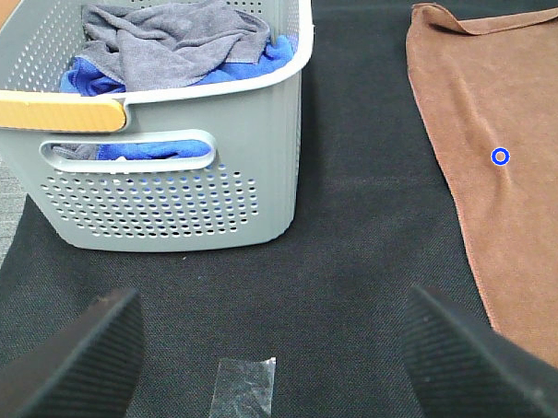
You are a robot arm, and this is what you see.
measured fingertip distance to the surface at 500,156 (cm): 44.1
